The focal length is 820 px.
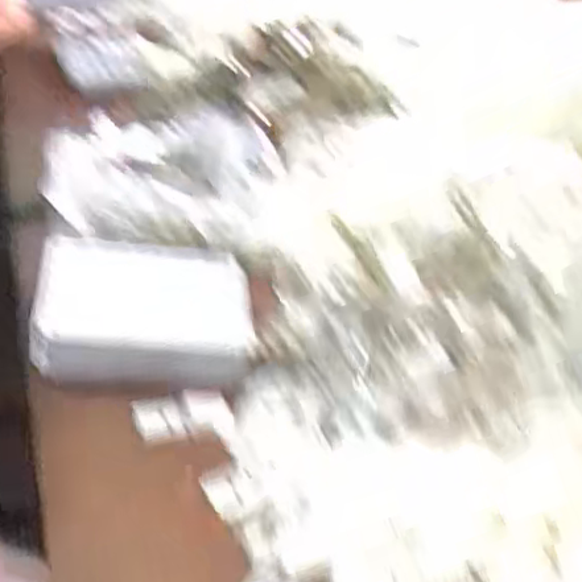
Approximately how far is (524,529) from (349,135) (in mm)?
461

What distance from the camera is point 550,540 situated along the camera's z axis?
1.363ft

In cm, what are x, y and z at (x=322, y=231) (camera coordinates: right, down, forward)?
(2.9, -5.5, 76.5)

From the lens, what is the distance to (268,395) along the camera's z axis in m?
0.528

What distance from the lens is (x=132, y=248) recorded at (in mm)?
589

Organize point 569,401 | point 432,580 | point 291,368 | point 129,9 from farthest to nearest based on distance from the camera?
1. point 129,9
2. point 291,368
3. point 569,401
4. point 432,580

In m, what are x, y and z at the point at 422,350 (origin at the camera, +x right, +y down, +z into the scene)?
(0.077, 0.035, 0.478)

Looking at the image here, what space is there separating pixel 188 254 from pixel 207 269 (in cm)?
2.1

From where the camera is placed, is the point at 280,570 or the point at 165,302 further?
the point at 165,302

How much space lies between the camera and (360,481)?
0.442 metres

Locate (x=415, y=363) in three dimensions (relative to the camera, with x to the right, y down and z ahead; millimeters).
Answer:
(72, 42, 478)

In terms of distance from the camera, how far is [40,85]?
2.822ft

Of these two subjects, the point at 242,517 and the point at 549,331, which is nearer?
the point at 242,517

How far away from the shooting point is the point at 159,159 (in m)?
0.693

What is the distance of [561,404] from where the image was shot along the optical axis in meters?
0.467

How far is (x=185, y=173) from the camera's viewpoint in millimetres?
705

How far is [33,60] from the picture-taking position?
2.926 ft

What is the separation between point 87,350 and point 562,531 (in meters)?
0.295

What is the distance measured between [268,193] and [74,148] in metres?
0.178

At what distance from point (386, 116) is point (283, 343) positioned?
333mm

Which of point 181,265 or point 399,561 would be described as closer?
point 399,561

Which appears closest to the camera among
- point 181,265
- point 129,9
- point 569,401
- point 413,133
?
point 569,401

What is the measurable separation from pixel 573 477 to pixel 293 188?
0.381m
